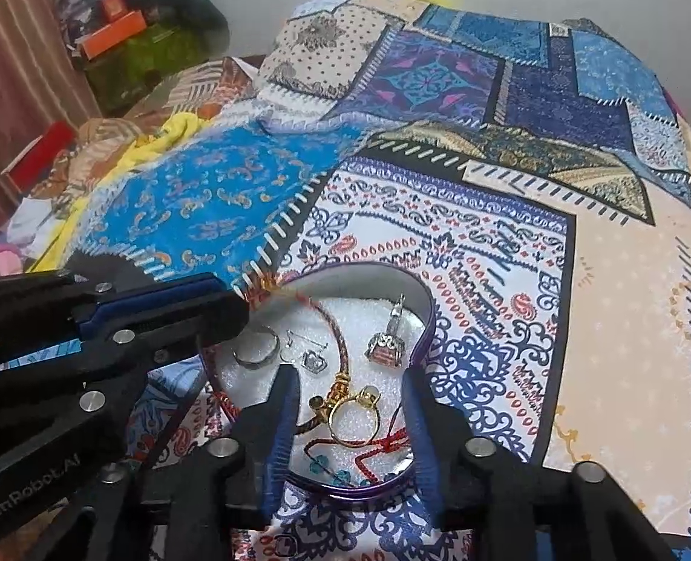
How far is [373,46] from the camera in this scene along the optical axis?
516 mm

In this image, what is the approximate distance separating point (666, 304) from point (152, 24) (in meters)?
1.772

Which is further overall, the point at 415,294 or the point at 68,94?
the point at 68,94

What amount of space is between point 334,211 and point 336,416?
0.142m

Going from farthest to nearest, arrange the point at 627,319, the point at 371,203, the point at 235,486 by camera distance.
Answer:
the point at 371,203 → the point at 627,319 → the point at 235,486

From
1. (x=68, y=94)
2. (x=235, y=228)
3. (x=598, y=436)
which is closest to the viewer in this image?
(x=598, y=436)

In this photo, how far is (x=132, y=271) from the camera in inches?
8.89

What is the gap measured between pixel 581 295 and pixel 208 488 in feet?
0.675

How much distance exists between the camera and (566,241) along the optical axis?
0.207 metres

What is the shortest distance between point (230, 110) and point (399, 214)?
439mm

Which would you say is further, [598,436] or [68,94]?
[68,94]

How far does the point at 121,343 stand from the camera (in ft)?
0.296

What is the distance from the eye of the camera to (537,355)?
0.166 m

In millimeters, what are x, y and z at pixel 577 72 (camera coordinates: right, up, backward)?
(387, 349, -465)

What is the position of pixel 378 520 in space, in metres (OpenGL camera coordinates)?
(0.013, -0.093, -0.123)

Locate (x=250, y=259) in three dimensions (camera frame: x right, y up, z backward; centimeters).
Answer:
(-5.9, 1.3, -22.7)

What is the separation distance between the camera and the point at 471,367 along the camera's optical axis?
16.6 centimetres

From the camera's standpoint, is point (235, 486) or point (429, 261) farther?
point (429, 261)

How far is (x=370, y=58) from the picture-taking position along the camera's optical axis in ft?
1.670

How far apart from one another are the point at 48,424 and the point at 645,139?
2.049ft

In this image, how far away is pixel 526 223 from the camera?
21.9 cm

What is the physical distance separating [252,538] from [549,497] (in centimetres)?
11.9

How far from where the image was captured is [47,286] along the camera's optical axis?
0.362 ft
